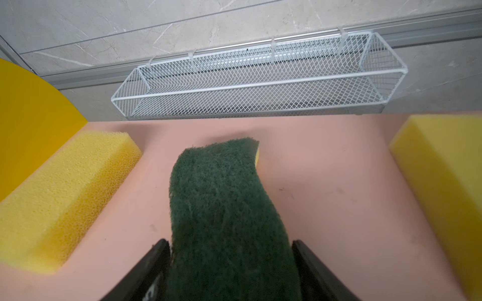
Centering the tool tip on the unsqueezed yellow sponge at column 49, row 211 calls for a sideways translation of 13.0 centimeters left.
